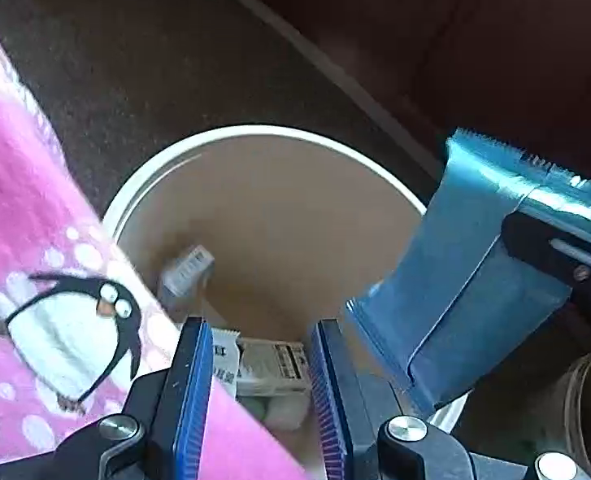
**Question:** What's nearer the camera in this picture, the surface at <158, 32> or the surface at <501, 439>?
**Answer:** surface at <501, 439>

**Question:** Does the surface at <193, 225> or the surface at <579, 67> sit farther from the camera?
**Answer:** surface at <579, 67>

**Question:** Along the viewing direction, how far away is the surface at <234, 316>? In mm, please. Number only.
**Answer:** 534

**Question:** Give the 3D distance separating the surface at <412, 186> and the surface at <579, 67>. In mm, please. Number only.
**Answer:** 448

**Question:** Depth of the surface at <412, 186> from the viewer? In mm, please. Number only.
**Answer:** 1066

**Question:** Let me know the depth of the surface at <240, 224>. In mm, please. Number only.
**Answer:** 443

